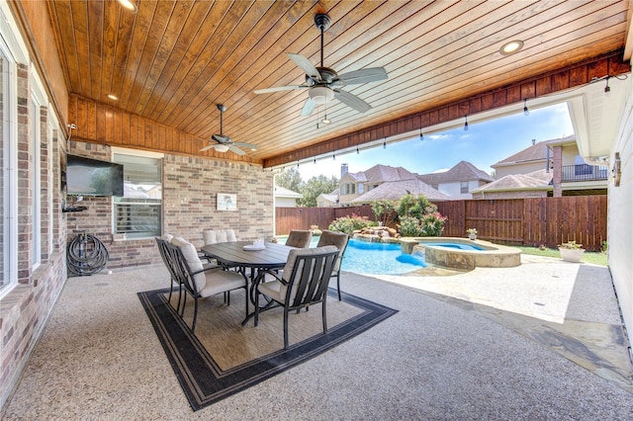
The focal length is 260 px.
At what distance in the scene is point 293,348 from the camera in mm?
2311

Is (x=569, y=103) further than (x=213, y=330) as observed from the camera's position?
Yes

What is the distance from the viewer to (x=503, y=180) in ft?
40.7

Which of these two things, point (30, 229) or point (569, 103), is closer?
point (30, 229)

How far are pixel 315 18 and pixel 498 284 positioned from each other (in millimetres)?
4571

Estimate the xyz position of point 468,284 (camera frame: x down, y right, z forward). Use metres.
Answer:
(1.20, 2.47, 4.17)

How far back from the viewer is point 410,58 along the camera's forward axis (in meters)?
2.80

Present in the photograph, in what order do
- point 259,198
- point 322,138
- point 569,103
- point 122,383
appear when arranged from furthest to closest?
point 259,198 > point 322,138 > point 569,103 > point 122,383

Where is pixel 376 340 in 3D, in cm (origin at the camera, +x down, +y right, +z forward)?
(123, 57, 243)

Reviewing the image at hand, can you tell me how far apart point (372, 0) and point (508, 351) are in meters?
3.21

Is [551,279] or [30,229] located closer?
[30,229]

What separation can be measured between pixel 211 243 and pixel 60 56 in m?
3.18

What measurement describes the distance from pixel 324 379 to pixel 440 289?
9.00 ft

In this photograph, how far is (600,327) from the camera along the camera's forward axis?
2664 mm

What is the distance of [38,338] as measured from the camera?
242cm

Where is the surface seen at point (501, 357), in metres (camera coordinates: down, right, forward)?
(1.24, 1.56, 2.16)

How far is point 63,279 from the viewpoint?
4.19m

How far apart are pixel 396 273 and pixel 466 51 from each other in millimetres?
3971

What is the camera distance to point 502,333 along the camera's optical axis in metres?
2.55

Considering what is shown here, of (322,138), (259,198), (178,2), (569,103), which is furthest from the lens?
(259,198)

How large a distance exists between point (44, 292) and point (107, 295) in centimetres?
108

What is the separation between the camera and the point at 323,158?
631 centimetres

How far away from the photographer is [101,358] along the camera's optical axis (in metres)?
2.14
